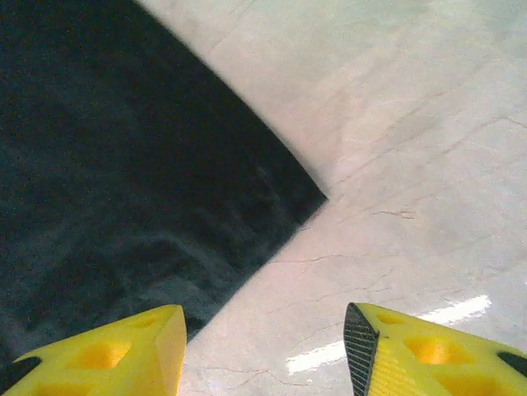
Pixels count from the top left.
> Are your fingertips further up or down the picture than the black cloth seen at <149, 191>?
In the picture, the fingertips appear further down.
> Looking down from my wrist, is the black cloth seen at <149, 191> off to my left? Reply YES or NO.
YES.
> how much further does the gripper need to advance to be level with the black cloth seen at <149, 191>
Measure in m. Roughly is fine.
I'd say 0.14 m.
